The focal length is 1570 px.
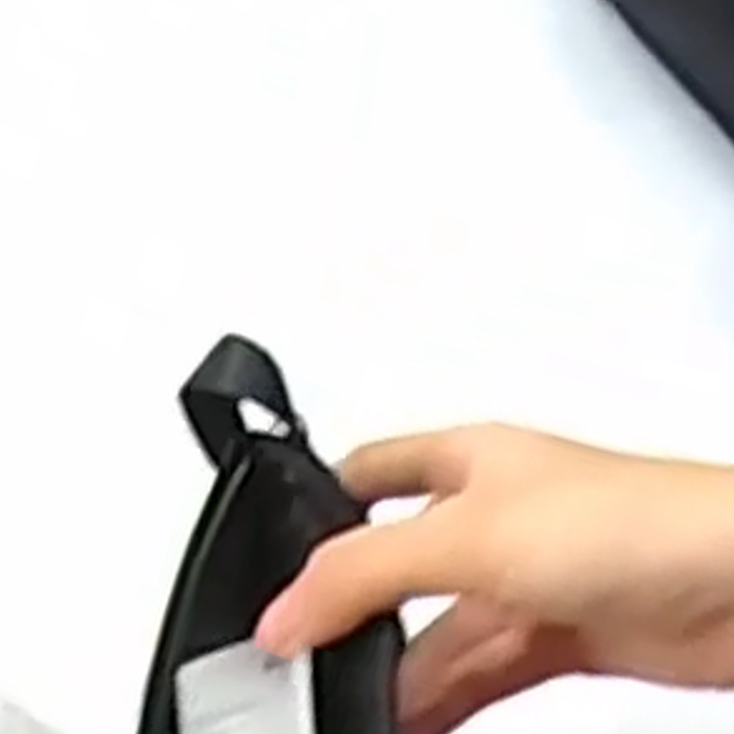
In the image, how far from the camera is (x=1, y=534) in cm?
56.5

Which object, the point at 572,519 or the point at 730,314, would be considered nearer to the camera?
the point at 572,519

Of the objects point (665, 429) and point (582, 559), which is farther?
point (665, 429)

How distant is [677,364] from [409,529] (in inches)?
11.32

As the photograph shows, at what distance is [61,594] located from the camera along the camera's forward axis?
1.830ft

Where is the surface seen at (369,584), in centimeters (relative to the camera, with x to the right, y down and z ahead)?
(0.1, 4.8, 35.5)

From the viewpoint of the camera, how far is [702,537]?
33.3 centimetres

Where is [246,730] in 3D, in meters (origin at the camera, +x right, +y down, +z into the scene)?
(-0.029, 0.087, 0.389)

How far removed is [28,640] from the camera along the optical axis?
1.809ft

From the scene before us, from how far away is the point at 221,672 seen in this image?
0.389m

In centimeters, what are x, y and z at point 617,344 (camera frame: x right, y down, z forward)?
(10.1, -0.9, 62.7)

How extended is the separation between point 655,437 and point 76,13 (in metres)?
0.313

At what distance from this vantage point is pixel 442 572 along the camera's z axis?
0.347m

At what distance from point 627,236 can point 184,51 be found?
21.0 cm

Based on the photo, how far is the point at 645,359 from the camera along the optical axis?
62.3 cm

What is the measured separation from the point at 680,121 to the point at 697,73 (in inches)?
2.20

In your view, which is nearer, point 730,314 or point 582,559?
point 582,559

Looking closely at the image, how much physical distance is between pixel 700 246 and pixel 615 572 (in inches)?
11.93

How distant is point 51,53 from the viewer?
69.9 centimetres

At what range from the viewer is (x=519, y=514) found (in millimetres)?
345

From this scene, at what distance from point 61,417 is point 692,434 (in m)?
0.240
